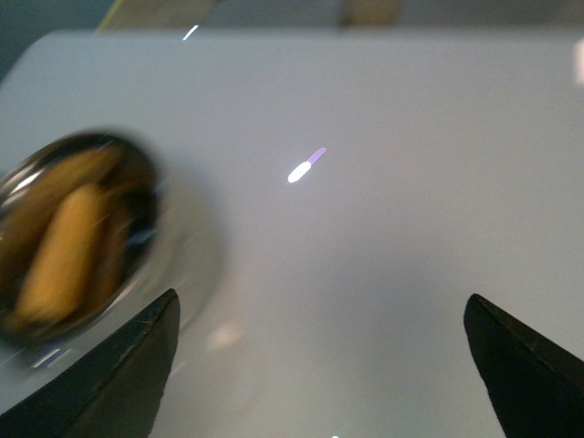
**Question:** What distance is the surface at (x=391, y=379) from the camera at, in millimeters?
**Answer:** 355 mm.

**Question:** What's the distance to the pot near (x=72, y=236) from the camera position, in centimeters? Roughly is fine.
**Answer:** Around 37 cm.

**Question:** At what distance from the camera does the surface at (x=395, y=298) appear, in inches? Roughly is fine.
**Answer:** About 15 in.

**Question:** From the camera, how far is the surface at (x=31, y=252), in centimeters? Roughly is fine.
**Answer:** 40 cm from the camera.

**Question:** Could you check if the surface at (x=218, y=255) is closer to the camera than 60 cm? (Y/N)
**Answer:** Y.

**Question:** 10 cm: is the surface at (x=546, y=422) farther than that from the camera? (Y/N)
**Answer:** N.

